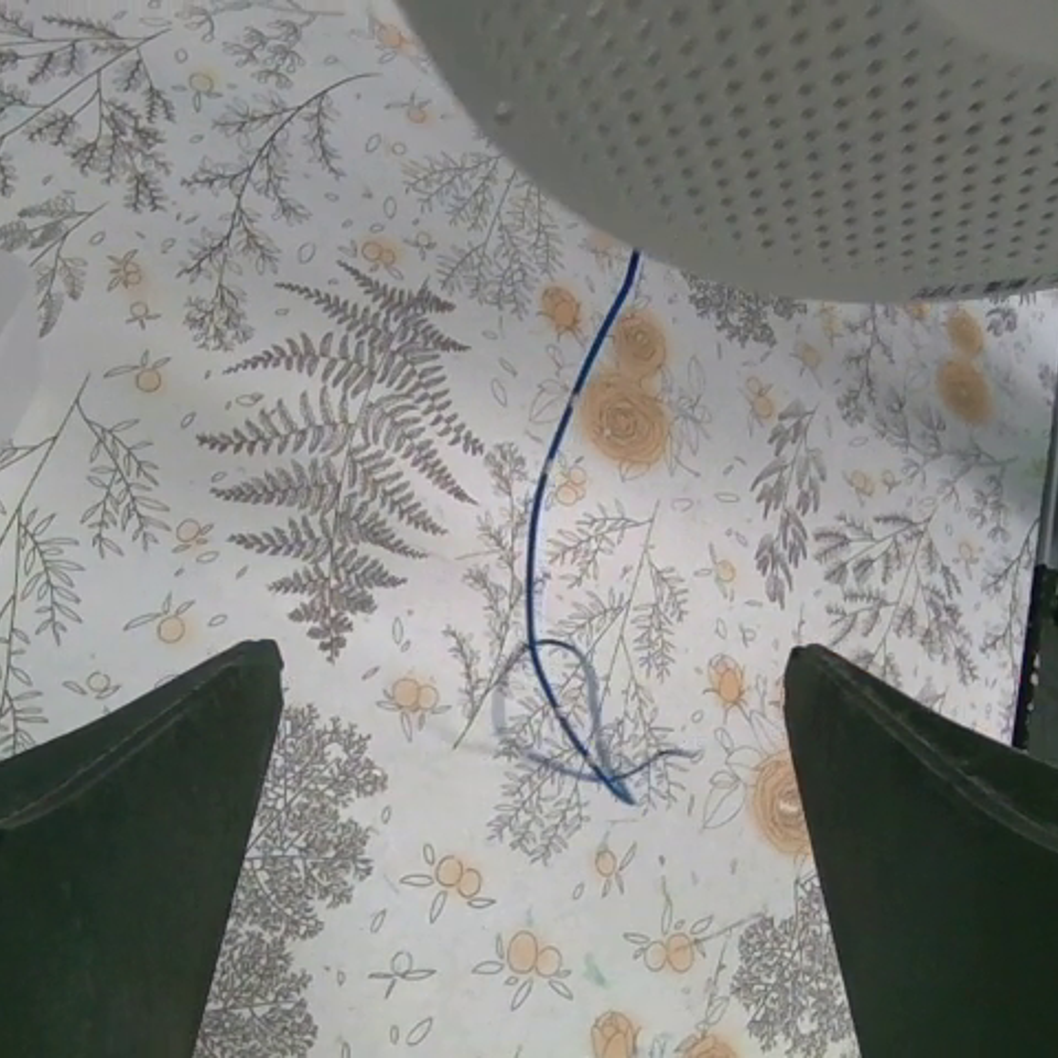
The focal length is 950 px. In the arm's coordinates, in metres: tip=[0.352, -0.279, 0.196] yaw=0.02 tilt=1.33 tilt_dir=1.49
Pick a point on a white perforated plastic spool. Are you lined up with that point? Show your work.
White perforated plastic spool: at (825, 148)
Spot straight below the gripper: (309, 821)
Error right in the image ≈ 0.023 m
Error up in the image ≈ 0.065 m
Image right, in the arm's axes = (cos(yaw), sin(yaw)) = (cos(0.02), sin(0.02)) = (1.000, 0.020)
Image up, in the arm's axes = (-sin(yaw), cos(yaw)) = (-0.020, 1.000)
Move = error right * image right + error up * image up = 0.023 * (1.000, 0.020) + 0.065 * (-0.020, 1.000) = (0.022, 0.065) m
New position = tip + move = (0.352, -0.279) + (0.022, 0.065) = (0.374, -0.214) m
Length of the move = sqrt(0.022^2 + 0.065^2) = 0.069 m
Lined up (within 0.02 m)? 0.069 >= 0.02, so no
